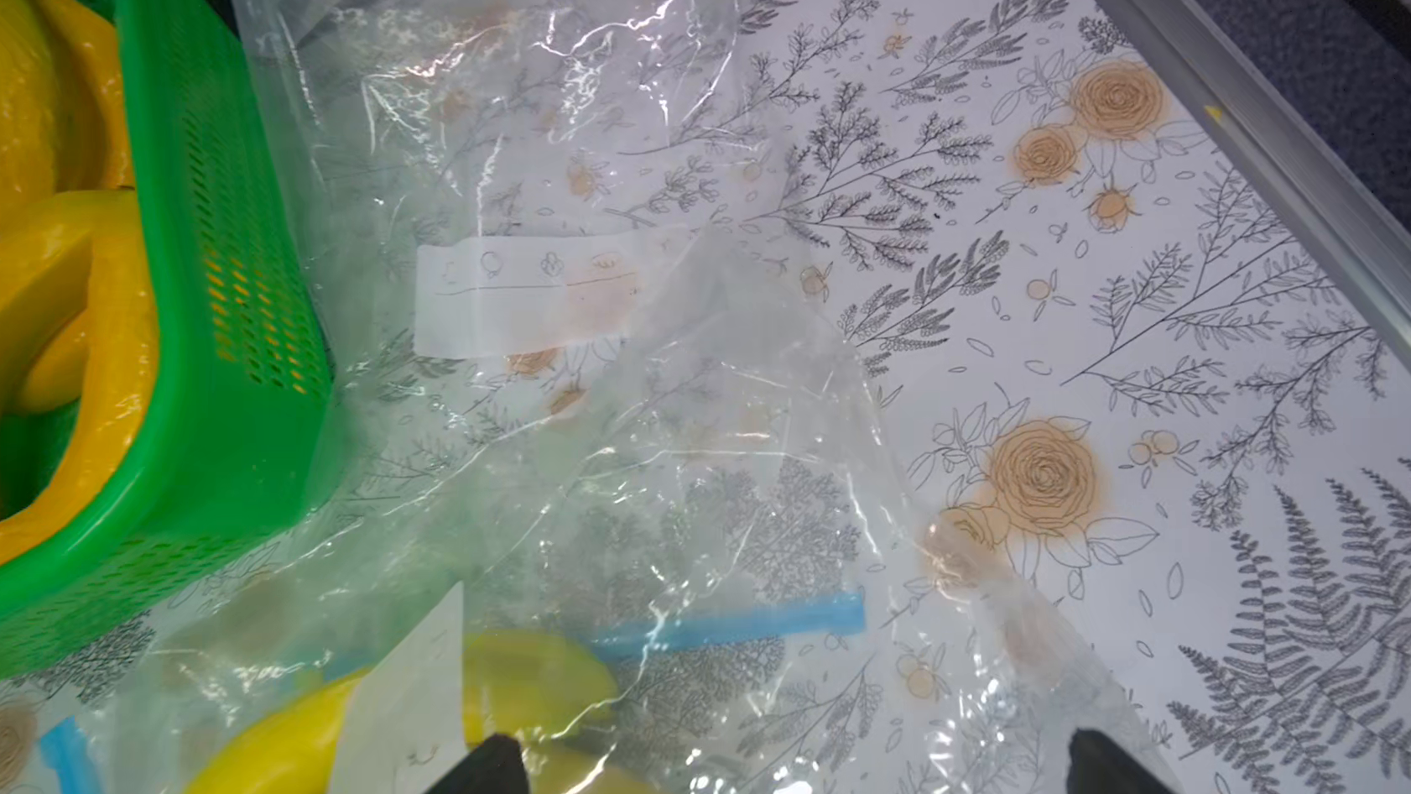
Q1. Tell me how wide the white label @ <507, 293> is. Give it in millimeters. Just the number.
A1. 58

